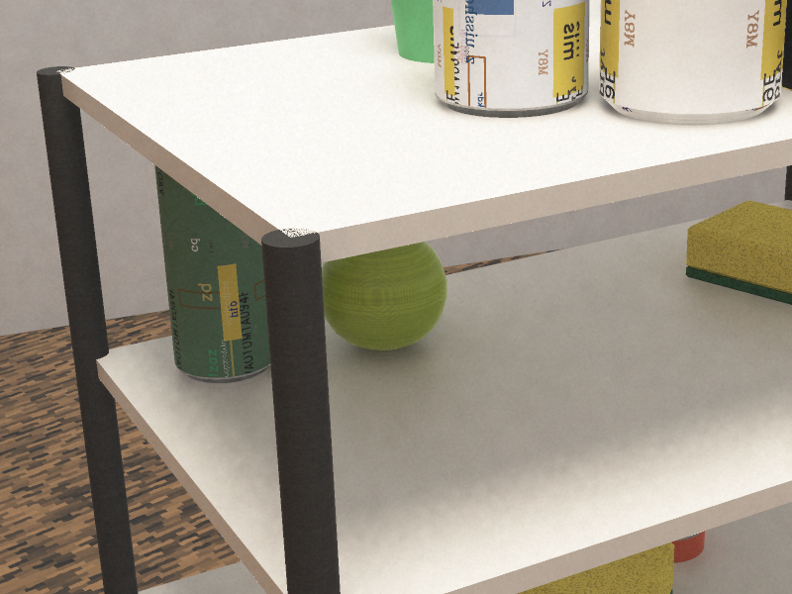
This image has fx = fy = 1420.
- Now find how far pixel (624, 185) is from pixel (721, 322). (Unit: centimetres) Round it.
- approx. 28cm
- does the camera sit more than 24cm from pixel (624, 185)
(yes/no)
- yes
- Assess if pixel (658, 205) is at a larger distance from the camera than pixel (20, 34). (yes/no)
- yes
